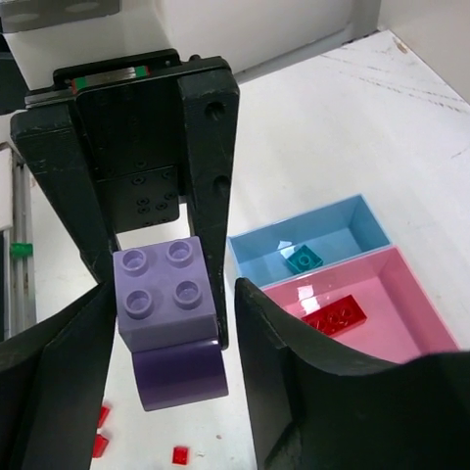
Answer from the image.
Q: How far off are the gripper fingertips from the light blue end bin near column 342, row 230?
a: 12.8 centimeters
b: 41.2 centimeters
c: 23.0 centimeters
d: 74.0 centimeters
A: b: 41.2 centimeters
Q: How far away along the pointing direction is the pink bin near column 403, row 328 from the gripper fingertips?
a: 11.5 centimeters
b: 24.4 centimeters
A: a: 11.5 centimeters
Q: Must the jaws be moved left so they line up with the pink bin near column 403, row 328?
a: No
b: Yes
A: a: No
